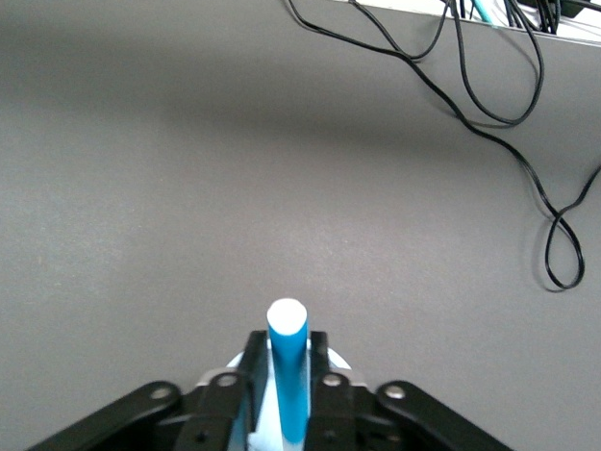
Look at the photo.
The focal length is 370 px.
Need depth of the blue marker at (287, 375) from the camera. (Unit: cm)
15.6 cm.
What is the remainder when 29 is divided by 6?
The remainder is 5
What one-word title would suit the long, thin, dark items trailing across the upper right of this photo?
Cables
How far is it from pixel (426, 435) over to the blue marker at (287, 375), in cm?
7.5 cm.
State how much farther from the camera pixel (310, 197) is than pixel (175, 324). (Unit: cm)
4.8 cm.
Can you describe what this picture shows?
A black gripper holds a blue cylinder with a white end above a plain grey surface, with black cables looping across the upper right.
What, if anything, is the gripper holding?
The gripper is holding a blue cylindrical object with a white end.
Report the depth value at pixel (472, 406). (Unit: cm)
30.3 cm.
